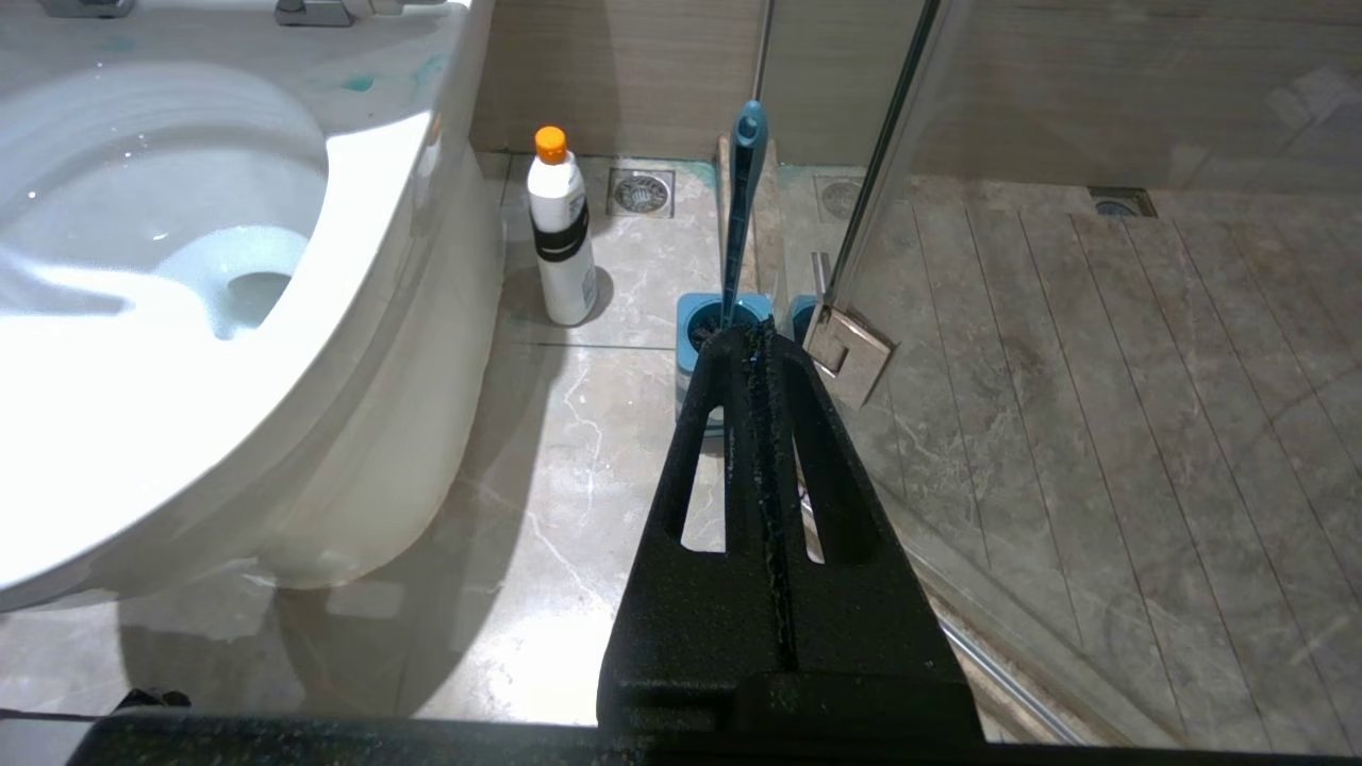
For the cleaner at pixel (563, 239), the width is 5.8 cm.
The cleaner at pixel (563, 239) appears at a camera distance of 70.2 cm.
